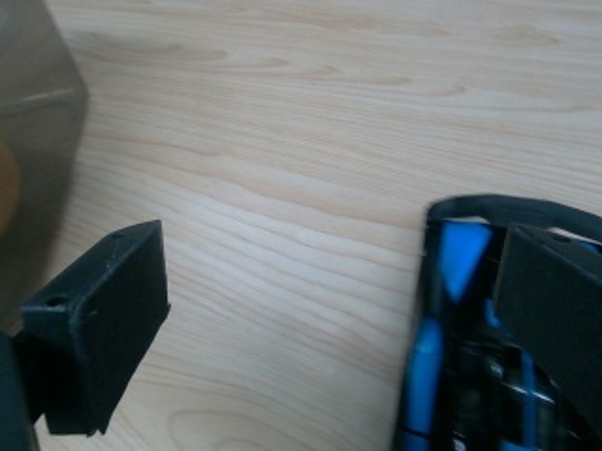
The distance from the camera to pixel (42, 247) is 20.8 centimetres.
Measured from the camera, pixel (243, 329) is 17.0 centimetres away.
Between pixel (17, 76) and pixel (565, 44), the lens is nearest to pixel (565, 44).
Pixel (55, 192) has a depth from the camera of 23.1 centimetres.
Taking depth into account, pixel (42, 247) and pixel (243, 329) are 12.2 centimetres apart.
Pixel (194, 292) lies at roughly 18.3 centimetres from the camera.
